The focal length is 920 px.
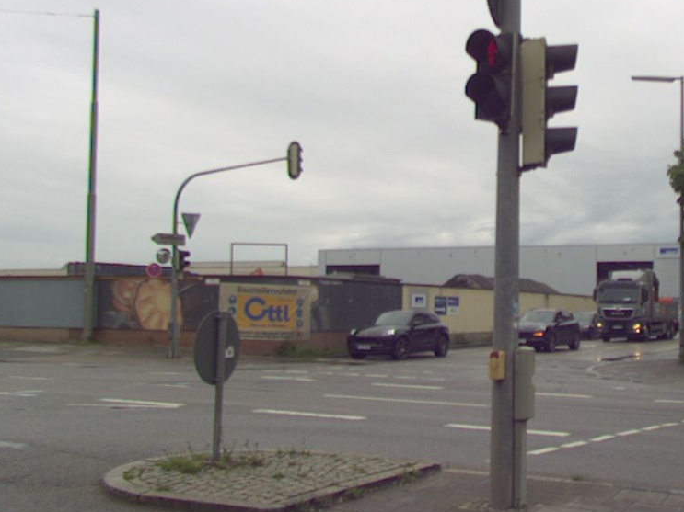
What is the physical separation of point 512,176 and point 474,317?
36.9 m

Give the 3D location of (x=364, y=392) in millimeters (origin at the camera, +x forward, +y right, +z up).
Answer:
(17036, 447, -2465)

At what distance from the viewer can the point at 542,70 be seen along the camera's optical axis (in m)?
6.17

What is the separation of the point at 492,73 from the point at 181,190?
2321 centimetres

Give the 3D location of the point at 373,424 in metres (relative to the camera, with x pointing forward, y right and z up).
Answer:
(11.19, 0.40, -2.00)

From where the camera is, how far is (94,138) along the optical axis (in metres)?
33.5

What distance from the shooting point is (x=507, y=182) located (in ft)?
20.4

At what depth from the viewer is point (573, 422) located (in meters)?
11.6

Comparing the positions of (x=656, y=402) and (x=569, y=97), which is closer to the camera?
(x=569, y=97)

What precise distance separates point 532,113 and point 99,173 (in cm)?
2913

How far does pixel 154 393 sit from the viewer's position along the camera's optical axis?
16.2 m

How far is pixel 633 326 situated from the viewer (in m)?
46.0

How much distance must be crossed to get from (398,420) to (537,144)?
6141mm

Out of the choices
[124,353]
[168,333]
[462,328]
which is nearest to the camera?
[168,333]

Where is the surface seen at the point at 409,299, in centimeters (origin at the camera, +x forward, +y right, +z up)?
(3706, 279, -171)

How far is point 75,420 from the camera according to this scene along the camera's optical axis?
38.1ft

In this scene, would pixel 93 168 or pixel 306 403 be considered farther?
pixel 93 168

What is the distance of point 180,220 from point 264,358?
5168 mm

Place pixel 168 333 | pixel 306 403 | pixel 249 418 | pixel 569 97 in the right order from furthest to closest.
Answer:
pixel 168 333 > pixel 306 403 > pixel 249 418 > pixel 569 97

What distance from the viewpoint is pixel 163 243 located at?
28.1 m

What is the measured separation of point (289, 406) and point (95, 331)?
70.2 ft

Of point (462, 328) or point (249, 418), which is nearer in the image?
point (249, 418)

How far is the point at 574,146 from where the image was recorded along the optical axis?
20.5 ft
